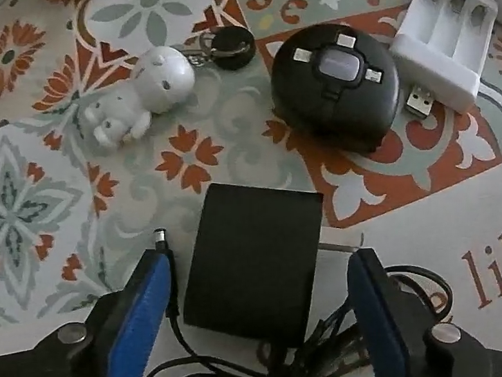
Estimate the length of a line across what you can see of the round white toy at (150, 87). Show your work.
Actual size ≈ 5.1 cm
Edges: (94, 136), (186, 57)
Size in pixels = √((186 - 94)² + (136 - 57)²) = 121 px
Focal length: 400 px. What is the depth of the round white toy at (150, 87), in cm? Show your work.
Distance = focal length × actual size / size in pixels = 400 × 5.1 / 121 = 16.9 cm
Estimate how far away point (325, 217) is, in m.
0.16
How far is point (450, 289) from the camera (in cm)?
14.4
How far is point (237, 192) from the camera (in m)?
0.14
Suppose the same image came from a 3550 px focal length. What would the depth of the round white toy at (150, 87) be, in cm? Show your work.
Distance = focal length × actual size / size in pixels = 3550 × 5.1 / 121 = 149.6 cm
